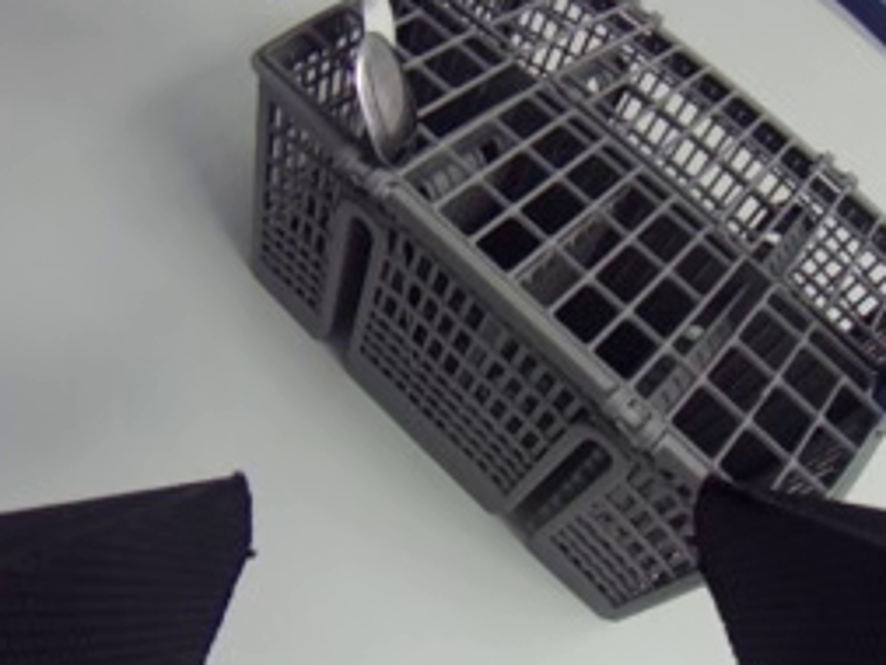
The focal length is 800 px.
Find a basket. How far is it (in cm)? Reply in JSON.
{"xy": [621, 295], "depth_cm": 23.3}
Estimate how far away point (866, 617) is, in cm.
6.5
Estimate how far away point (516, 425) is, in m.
0.254
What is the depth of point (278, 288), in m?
0.319
